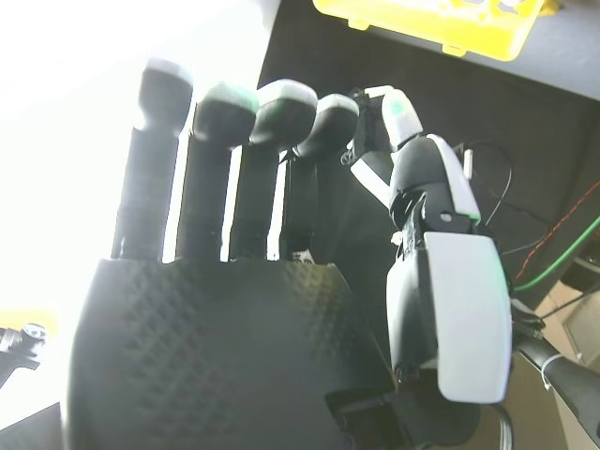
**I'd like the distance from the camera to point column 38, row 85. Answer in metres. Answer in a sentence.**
The range from the camera to point column 38, row 85 is 0.30 metres.

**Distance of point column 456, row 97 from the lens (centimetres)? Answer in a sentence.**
Point column 456, row 97 has a depth from the camera of 62 centimetres.

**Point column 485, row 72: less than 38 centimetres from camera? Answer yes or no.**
No

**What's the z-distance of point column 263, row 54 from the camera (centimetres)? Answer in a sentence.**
Point column 263, row 54 lies at roughly 51 centimetres from the camera.

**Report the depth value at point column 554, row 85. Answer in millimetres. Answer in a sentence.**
Seen from the camera, point column 554, row 85 lies at a depth of 563 millimetres.

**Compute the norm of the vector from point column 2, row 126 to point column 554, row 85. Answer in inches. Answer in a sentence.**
The actual distance between point column 2, row 126 and point column 554, row 85 is close to 34 inches.

